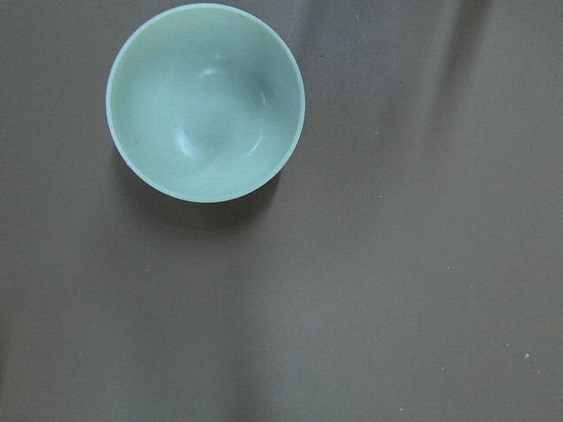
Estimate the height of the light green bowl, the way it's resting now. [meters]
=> Approximately 0.054 meters.
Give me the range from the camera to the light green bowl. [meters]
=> Approximately 0.327 meters.
